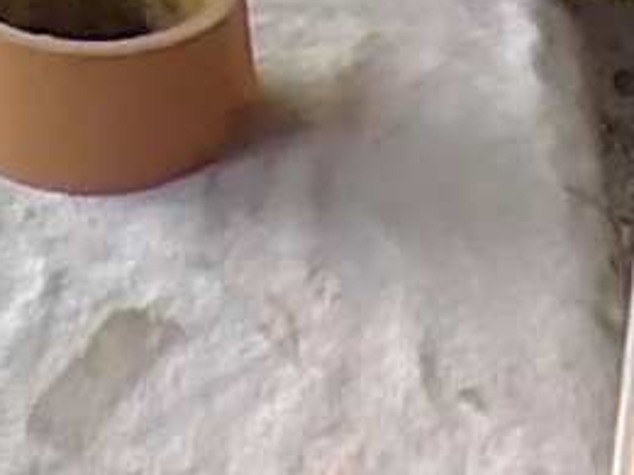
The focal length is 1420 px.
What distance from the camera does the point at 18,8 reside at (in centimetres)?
47.4

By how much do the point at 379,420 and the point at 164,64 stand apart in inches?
4.76

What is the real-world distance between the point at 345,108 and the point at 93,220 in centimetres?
10.4

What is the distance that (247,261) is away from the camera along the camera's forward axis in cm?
40.1

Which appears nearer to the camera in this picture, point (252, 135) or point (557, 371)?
point (557, 371)

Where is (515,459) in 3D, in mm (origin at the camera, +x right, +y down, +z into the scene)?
(48, 54, 351)

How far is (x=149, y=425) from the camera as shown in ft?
1.136

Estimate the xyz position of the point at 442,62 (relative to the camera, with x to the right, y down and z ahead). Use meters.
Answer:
(0.044, -0.061, 0.498)

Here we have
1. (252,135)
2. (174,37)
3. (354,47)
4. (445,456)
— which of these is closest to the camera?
(445,456)

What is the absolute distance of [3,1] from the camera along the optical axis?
47.3 cm

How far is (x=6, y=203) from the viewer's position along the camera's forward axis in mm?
412

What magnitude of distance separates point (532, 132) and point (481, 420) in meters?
0.141

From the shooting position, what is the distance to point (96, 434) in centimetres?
34.2

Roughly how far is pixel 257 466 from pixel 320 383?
0.033 metres

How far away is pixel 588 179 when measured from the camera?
45.8 centimetres

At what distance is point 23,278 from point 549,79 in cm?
20.7

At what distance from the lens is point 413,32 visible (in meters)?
0.514

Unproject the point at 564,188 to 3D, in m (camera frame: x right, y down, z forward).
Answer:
(0.077, -0.015, 0.449)

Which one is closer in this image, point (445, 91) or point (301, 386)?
point (301, 386)

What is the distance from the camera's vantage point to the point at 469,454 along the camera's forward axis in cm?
35.0

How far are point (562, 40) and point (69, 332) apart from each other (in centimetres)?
23.3

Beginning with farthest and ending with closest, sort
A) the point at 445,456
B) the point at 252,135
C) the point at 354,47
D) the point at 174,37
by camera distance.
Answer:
1. the point at 354,47
2. the point at 252,135
3. the point at 174,37
4. the point at 445,456

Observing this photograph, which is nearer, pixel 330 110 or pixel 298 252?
pixel 298 252
